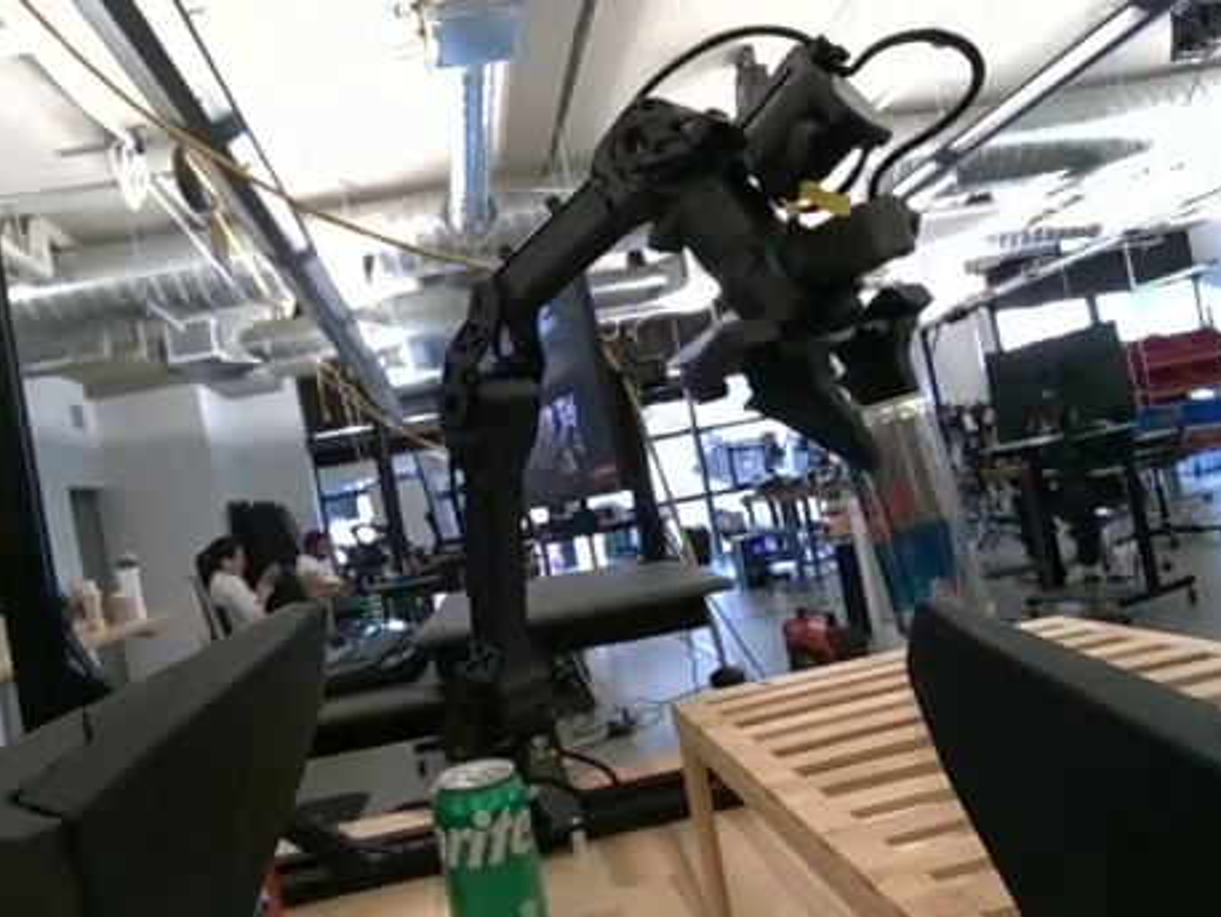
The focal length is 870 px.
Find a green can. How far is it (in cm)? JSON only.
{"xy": [483, 822], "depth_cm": 55.8}
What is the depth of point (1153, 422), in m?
4.825
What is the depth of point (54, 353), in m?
4.797
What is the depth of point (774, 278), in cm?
50.6
